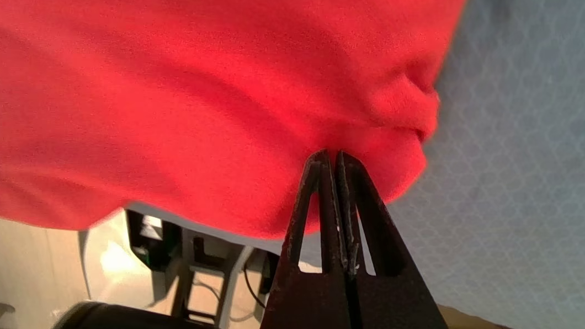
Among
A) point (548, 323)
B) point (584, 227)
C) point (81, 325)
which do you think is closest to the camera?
point (584, 227)

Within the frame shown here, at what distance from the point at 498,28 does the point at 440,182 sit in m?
0.063

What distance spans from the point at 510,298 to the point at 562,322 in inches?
1.57

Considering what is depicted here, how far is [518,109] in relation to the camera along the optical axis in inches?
4.82

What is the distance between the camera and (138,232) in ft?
2.421

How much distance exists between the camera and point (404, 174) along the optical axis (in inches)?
4.84

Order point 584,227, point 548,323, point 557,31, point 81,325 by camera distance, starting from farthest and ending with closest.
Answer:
1. point 81,325
2. point 548,323
3. point 584,227
4. point 557,31

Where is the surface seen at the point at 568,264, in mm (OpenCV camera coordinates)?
(133, 48, 165)

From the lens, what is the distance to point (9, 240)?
1.196m

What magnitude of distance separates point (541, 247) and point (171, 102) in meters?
0.172

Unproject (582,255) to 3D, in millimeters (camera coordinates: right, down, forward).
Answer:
(135, 42, 160)

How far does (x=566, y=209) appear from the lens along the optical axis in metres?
0.145

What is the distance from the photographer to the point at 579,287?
0.175 metres

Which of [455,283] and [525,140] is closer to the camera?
[525,140]

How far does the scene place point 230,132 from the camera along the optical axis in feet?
0.394

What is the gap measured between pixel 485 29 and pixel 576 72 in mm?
35

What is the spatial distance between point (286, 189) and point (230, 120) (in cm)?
3.1

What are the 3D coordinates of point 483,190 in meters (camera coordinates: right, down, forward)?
(0.080, 0.011, 0.146)

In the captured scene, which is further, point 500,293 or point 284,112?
point 500,293

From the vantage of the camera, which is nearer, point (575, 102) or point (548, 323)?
point (575, 102)

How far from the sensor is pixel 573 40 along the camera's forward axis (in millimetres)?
108

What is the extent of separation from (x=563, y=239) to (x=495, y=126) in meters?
0.073

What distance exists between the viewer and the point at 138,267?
0.748 m
